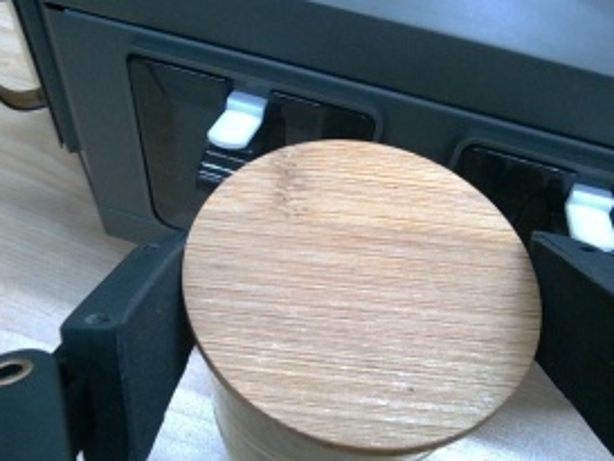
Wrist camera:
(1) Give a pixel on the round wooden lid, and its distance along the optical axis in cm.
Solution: x=358, y=291, 8.3 cm
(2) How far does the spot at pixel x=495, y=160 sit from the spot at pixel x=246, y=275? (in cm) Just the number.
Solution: 9.5
